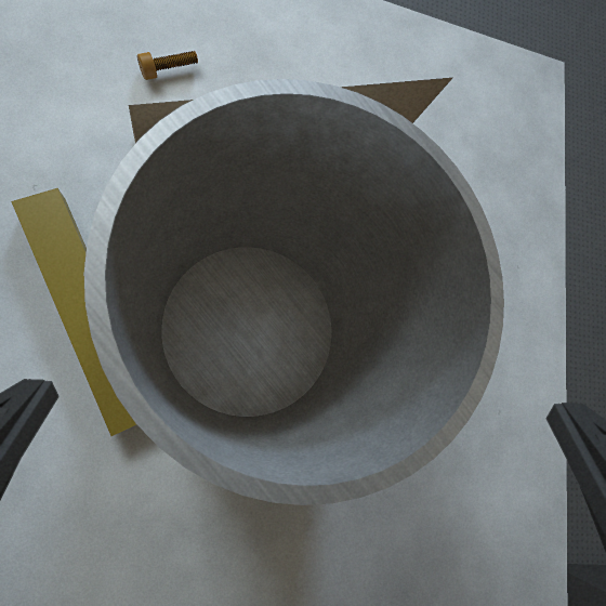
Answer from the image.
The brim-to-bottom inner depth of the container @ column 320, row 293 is 15.0 centimeters.
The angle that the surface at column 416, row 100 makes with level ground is 90 degrees.
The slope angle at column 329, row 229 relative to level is 88 degrees.
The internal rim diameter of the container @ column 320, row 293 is 11.8 centimeters.
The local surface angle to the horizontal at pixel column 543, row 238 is 0 degrees.
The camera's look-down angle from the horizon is 73 degrees.
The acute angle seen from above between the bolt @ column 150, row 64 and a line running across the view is 23 degrees.
